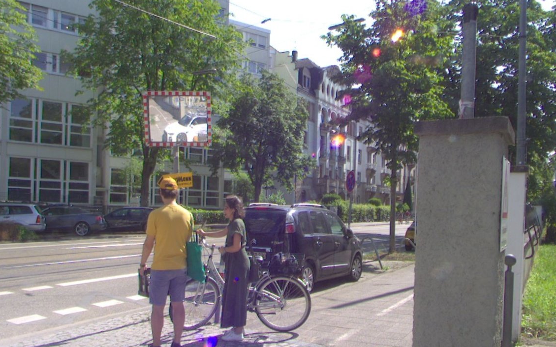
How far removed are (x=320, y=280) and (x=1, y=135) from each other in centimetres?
2816

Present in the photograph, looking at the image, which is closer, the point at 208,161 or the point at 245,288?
the point at 245,288

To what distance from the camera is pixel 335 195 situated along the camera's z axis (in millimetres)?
57908

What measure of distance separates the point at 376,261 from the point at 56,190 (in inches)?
966

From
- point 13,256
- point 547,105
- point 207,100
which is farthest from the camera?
point 547,105

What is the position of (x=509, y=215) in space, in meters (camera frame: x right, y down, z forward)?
(1.26, 0.22, 2.64)

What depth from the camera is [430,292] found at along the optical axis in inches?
355

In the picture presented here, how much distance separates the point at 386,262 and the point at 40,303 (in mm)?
10491

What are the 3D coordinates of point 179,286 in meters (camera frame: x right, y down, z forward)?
(-1.02, 1.13, 4.93)

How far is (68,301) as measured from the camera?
7648mm

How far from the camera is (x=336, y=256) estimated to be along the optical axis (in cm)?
977

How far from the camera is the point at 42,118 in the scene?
3174cm

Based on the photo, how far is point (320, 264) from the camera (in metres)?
9.28

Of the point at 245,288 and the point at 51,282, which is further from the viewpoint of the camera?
the point at 51,282

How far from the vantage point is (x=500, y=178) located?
2638mm

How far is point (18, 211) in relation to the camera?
2137 cm

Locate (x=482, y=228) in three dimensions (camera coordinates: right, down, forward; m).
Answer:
(1.13, 0.29, 2.67)

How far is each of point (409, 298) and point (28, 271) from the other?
8112 millimetres

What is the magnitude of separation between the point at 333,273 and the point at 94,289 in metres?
4.70

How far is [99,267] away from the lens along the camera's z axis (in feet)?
37.9

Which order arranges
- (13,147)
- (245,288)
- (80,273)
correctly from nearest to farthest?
(245,288), (80,273), (13,147)

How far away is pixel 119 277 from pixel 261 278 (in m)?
5.42

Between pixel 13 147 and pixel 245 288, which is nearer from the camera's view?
pixel 245 288
